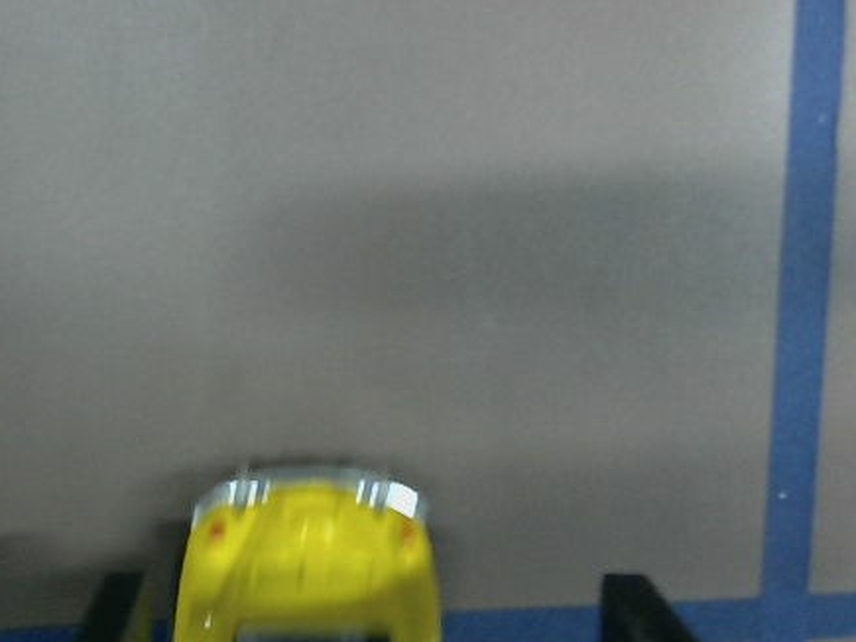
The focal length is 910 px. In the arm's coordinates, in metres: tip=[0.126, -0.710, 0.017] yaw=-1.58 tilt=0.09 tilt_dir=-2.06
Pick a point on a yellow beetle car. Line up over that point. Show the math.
Yellow beetle car: pixel (307, 613)
Spot straight below the gripper: (369, 609)
Error right in the picture ~ -0.011 m
Error up in the picture ~ 0.002 m
Picture right, in the arm's axes = (cos(yaw), sin(yaw)) = (cos(-1.58), sin(-1.58)) = (-0.009, -1.000)
Picture up, in the arm's axes = (-sin(yaw), cos(yaw)) = (1.000, -0.009)
Move = error right * picture right + error up * picture up = -0.011 * (-0.009, -1.000) + 0.002 * (1.000, -0.009) = (0.002, 0.011) m
Goal = tip + move = (0.126, -0.710) + (0.002, 0.011) = (0.128, -0.699) m
Distance to move = sqrt(0.002**2 + 0.011**2) = 0.011 m
Lined up to begin with (within 0.02 m)? 0.011 < 0.02, so yes
